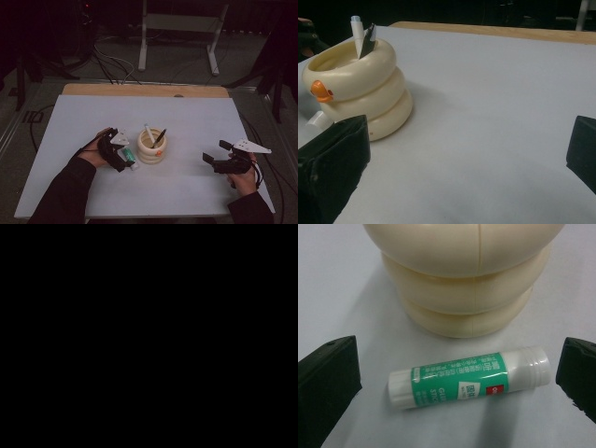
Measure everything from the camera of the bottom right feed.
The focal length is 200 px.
Prompt: What is the distance between the camera and the spot at pixel (392, 377)?
A) 3 inches
B) 5 inches
Response: B

Prompt: I want to know how far the cream ringed pen holder @ (464, 270) is from the camera.
A) 3 inches
B) 2 inches
Response: A

Prompt: Determine the distance from the cream ringed pen holder @ (464, 270) to the spot at pixel (392, 377).
A) 2 inches
B) 3 inches
C) 1 inch
Response: B

